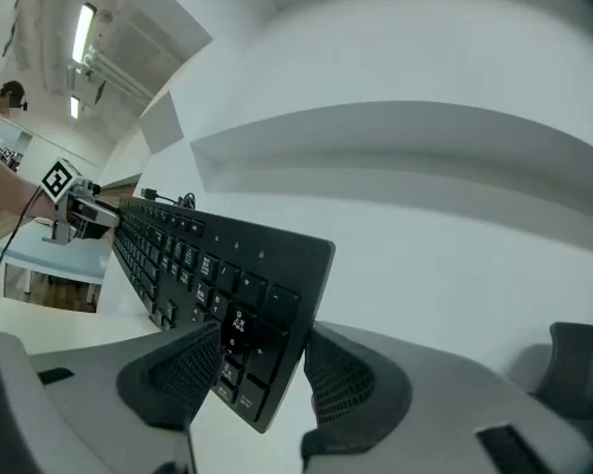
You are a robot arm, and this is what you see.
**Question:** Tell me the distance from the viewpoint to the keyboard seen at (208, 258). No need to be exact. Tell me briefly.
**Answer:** 104 mm from the camera.

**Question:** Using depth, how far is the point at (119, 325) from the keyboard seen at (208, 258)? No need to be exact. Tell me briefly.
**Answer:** Around 643 mm.

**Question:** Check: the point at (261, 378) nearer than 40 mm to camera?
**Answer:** no

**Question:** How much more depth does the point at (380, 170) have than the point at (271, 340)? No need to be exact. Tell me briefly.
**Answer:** Roughly 353 mm farther from the camera.

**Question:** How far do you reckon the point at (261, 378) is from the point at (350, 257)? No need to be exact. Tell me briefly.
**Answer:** I get 356 mm.

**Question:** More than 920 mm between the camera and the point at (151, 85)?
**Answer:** yes

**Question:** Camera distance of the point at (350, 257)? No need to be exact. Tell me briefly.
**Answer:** 410 mm or so.

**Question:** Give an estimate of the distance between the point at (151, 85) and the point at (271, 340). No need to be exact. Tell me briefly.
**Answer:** I get 3527 mm.

